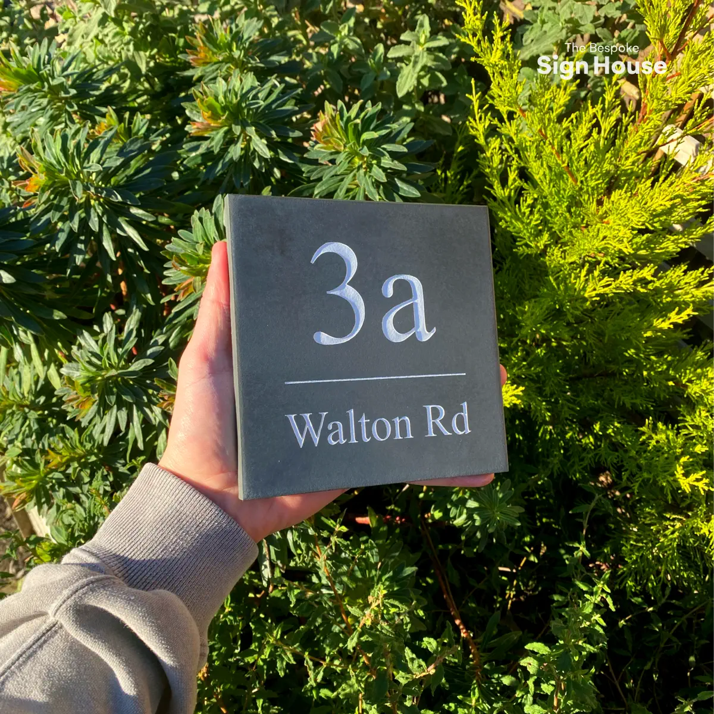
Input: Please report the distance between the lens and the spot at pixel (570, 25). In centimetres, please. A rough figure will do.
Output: 60
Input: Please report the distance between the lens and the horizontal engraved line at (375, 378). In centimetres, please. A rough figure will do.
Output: 42
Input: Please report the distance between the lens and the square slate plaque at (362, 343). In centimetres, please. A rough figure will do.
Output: 42
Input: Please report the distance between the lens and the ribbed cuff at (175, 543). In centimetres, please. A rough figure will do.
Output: 44
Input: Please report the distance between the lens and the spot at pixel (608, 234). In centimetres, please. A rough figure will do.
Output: 49
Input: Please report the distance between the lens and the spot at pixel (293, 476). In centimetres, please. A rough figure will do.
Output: 41
